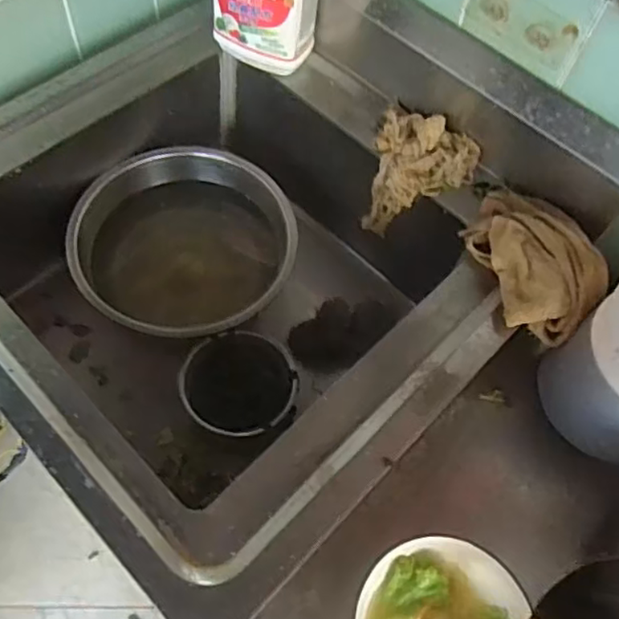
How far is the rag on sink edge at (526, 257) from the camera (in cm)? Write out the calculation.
Edges: (481, 199), (599, 304)
Actual size ≈ 18.7 cm
Size in the image = √((599 − 481)² + (304 − 199)²) = 158 px
Focal length ≈ 630 px
Distance = focal length × actual size ÷ size in the image = 630 × 18.7 ÷ 158 = 74.6 cm
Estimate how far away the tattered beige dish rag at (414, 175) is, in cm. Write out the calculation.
Edges: (402, 107), (376, 234)
Actual size ≈ 18.0 cm
Size in the image = √((402 − 376)² + (234 − 107)²) = 130 px
Distance = focal length × actual size ÷ size in the image = 630 × 18.0 ÷ 130 = 87.2 cm
